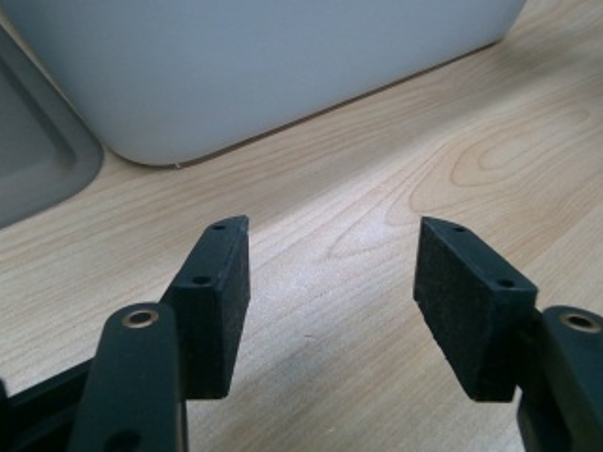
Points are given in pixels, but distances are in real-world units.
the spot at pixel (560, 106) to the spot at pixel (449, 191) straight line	12.3 centimeters.
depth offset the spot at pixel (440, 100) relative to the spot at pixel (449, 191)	5.1 centimeters.
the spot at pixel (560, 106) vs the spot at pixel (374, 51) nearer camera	The spot at pixel (374, 51).
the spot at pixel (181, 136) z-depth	15.8 centimeters.
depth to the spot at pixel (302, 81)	18.1 centimeters.
